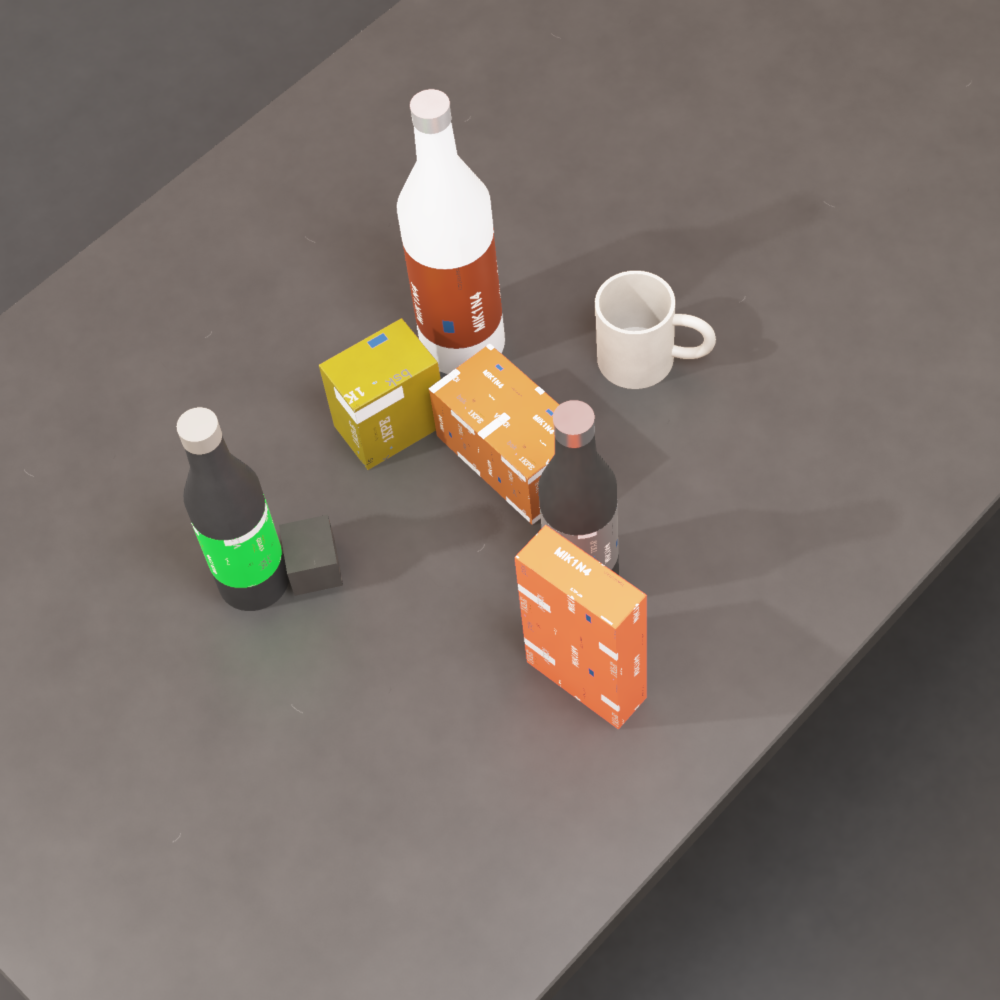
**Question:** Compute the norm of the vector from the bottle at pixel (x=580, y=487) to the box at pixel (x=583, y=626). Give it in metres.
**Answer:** 0.10

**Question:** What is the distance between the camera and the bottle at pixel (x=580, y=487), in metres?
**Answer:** 1.38

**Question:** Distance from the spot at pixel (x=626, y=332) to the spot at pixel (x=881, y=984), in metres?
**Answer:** 0.83

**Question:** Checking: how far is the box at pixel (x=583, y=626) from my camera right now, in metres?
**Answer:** 1.35

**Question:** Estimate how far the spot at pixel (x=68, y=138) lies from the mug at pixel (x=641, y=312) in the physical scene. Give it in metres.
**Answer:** 1.35

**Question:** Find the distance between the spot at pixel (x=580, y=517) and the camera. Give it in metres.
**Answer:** 1.40

